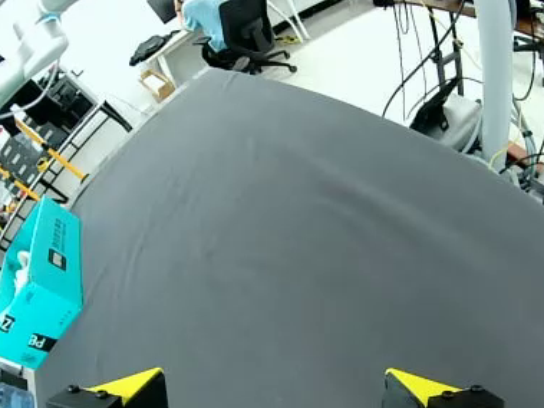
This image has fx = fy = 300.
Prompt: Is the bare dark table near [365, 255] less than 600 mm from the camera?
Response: yep

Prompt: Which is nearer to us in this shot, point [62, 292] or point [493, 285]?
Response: point [493, 285]

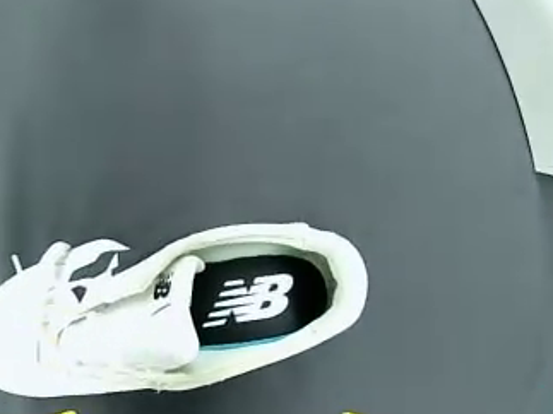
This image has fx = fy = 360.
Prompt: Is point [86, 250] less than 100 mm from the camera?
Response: nope

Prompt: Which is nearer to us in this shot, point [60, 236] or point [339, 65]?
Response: point [60, 236]

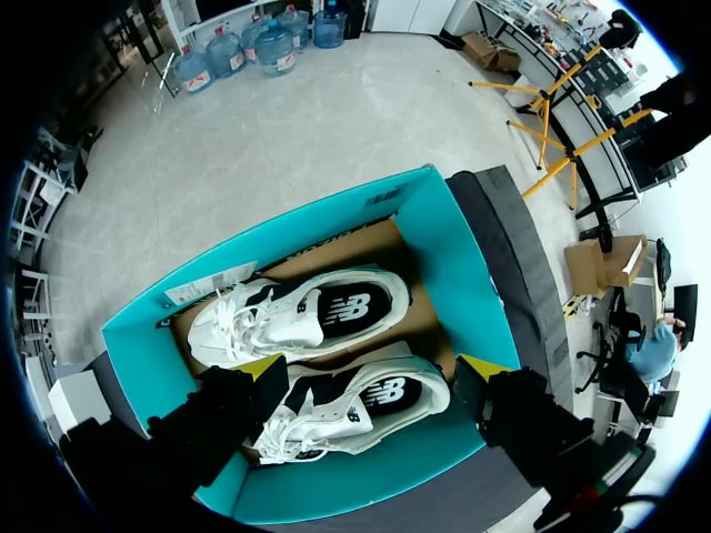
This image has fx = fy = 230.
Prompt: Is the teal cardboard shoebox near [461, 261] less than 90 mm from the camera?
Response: nope

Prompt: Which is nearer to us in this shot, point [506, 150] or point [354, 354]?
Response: point [354, 354]

